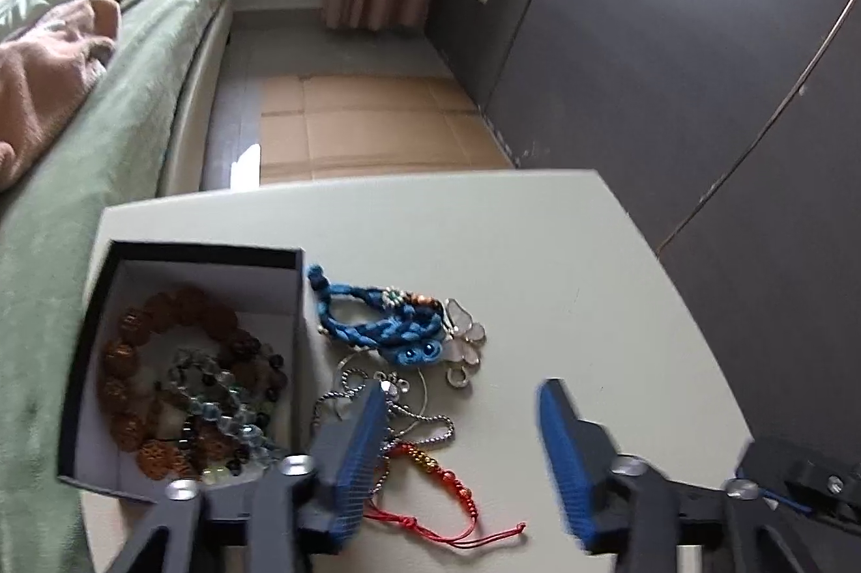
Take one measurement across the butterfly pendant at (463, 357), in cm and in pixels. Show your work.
Physical size ≈ 4.7 cm
Endpoints: (462, 387), (465, 310)
Size in the image = √((465 - 462)² + (387 - 310)²) = 77 px
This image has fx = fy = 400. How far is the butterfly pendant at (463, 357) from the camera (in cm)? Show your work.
Distance from the camera = focal length · physical size / size in the image = 400 · 4.7 / 77 = 24.4 cm
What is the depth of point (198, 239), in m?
0.218
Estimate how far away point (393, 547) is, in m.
0.159
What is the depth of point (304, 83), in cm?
109.2
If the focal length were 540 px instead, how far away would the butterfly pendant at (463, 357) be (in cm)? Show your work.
Distance from the camera = focal length · physical size / size in the image = 540 · 4.7 / 77 = 33.0 cm
